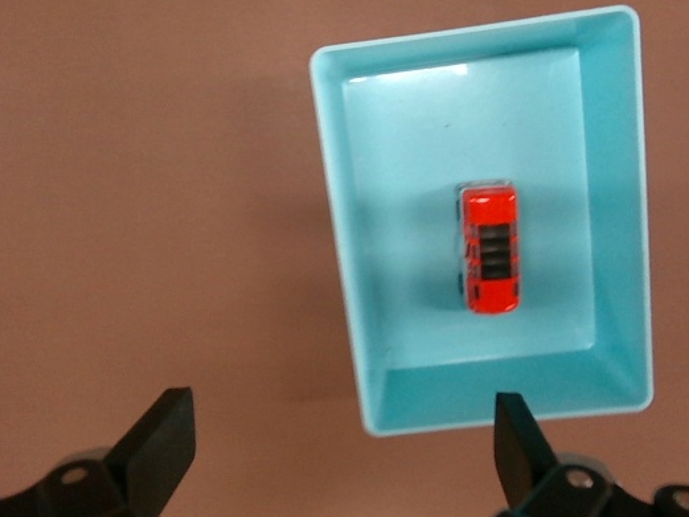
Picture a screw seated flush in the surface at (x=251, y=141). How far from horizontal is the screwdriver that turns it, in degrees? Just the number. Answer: 90
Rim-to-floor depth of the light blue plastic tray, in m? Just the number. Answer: 0.10
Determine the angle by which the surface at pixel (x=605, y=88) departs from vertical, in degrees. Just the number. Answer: 4
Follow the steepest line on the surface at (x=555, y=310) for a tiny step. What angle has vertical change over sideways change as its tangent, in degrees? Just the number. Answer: 1
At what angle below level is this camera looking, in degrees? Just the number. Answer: 75
